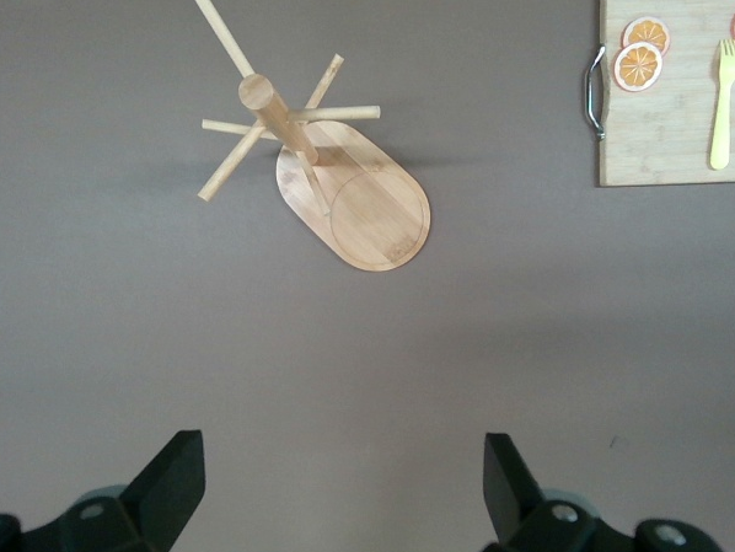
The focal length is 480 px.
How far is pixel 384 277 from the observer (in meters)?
0.632

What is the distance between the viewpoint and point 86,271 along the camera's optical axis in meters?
0.633

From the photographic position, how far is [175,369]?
645 mm

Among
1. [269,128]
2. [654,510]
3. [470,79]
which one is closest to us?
[269,128]

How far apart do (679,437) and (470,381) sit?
305 mm

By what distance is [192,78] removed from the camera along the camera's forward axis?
0.612 m

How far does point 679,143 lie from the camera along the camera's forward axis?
599 mm

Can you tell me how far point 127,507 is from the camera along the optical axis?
0.116 m

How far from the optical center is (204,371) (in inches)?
25.41

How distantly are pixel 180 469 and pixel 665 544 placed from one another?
0.394 feet

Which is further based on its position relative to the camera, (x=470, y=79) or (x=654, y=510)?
(x=654, y=510)

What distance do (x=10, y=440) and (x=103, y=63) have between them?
52.4cm

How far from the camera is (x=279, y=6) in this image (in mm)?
604

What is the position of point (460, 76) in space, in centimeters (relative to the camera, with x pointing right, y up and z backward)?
(11.9, 25.5, -60.9)

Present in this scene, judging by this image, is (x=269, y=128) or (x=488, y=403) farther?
(x=488, y=403)

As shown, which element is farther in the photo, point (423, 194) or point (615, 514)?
point (615, 514)

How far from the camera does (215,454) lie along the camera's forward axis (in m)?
0.656

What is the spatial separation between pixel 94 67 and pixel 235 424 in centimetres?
50.2

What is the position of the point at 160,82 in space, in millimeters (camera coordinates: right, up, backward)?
(-265, 247, -613)

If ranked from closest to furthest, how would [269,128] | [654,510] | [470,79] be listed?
[269,128] → [470,79] → [654,510]

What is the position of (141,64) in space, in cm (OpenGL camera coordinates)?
(-28.8, 27.0, -61.1)

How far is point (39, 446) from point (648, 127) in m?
0.915

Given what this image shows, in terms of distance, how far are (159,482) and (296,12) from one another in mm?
619
